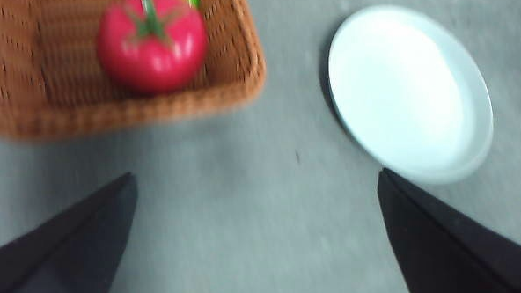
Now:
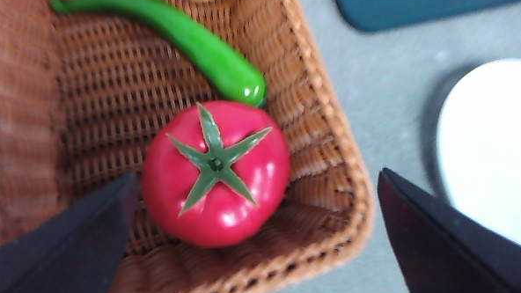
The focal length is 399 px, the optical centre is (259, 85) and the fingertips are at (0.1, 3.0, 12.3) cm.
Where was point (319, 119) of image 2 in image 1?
[234, 20]
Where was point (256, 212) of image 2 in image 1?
[179, 65]
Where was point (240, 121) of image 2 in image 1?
[171, 3]
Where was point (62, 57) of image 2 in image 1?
out of view
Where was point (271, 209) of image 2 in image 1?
[191, 68]
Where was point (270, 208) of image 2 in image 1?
[190, 67]
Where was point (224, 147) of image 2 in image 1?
[158, 15]
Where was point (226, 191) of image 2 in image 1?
[156, 42]
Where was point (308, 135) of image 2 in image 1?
[225, 32]
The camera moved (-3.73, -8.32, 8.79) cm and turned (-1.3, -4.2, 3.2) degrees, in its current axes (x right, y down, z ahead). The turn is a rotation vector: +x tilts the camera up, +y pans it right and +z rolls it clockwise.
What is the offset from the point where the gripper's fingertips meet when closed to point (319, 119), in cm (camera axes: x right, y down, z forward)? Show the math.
Same point in image 1: (234, 20)
Lens distortion: small
Corrected for the turn = (234, 20) rotated by (1.3, 4.2, -3.2) degrees = (259, 12)
Parallax in y = 12 - 119 = -107 px
Pixels from centre = 12 - 85 = -73 px
Depth = (focal length · move down - pixels from centre · move ahead) / parallax = (399 · (-8.32) - (-73) · 8.79) / (-107) = (-3319.68 - (-641.67)) / (-107) = -2678.01 / (-107) = 25.0 cm
Right of the camera = (x - centre x) · depth / focal length = (319 - 259) · 25.0 / 399 = 3.8 cm
Down from the camera = (y - centre y) · depth / focal length = (119 - 85) · 25.0 / 399 = 2.1 cm
From the fingertips = (right, down, depth) - fingertips = (3.8, 2.1, 25.0) - (0.1, 3.0, 12.3) = (3.7, -0.9, 12.7) cm
Would the fingertips close on that exact spot? no
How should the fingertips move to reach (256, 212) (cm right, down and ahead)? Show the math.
Same point in image 1: (179, 65)
Lens distortion: small
Corrected for the turn = (179, 65) rotated by (1.3, 4.2, -3.2) degrees = (208, 60)
Parallax in y = 60 - 212 = -152 px
Pixels from centre = 60 - 85 = -25 px
Depth = (focal length · move down - pixels from centre · move ahead) / parallax = (399 · (-8.32) - (-25) · 8.79) / (-152) = (-3319.68 - (-219.75)) / (-152) = -3099.93 / (-152) = 20.4 cm
Right of the camera = (x - centre x) · depth / focal length = (256 - 259) · 20.4 / 399 = -0.2 cm
Down from the camera = (y - centre y) · depth / focal length = (212 - 85) · 20.4 / 399 = 6.5 cm
From the fingertips = (right, down, depth) - fingertips = (-0.2, 6.5, 20.4) - (0.1, 3.0, 12.3) = (-0.3, 3.5, 8.1) cm
Would the fingertips close on that exact spot? no
